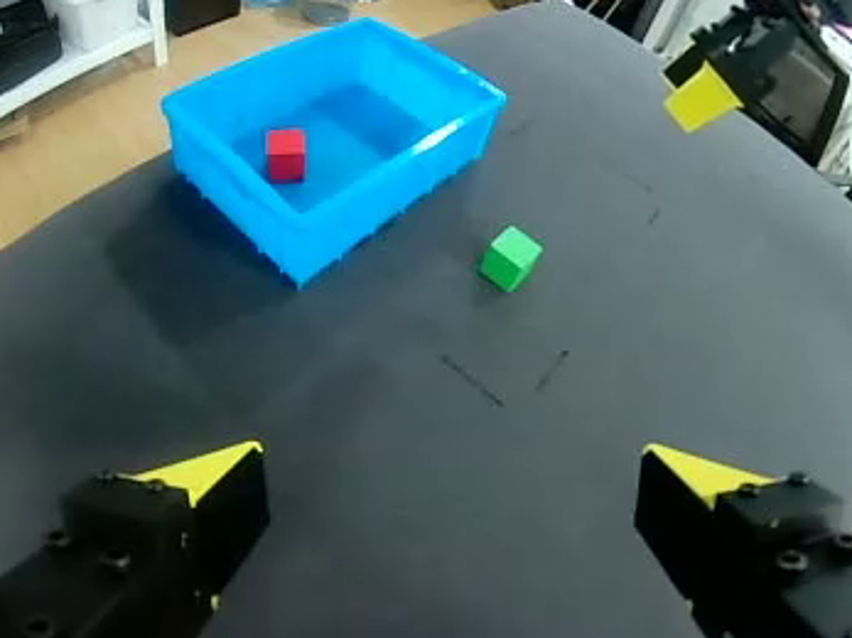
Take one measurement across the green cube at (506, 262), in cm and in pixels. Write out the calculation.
True size ≈ 4.4 cm
Opposite edges: (487, 281), (531, 238)
Apparent size = √((531 - 487)² + (281 - 238)²) = 62 px
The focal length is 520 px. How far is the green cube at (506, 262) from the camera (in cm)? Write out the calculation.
Distance = focal length × true size / apparent size = 520 × 4.4 / 62 = 36.9 cm
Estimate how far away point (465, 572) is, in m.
0.249
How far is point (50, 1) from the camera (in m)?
1.157
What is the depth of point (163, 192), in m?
0.358
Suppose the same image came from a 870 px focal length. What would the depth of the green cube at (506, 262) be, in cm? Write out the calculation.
Distance = focal length × true size / apparent size = 870 × 4.4 / 62 = 61.7 cm
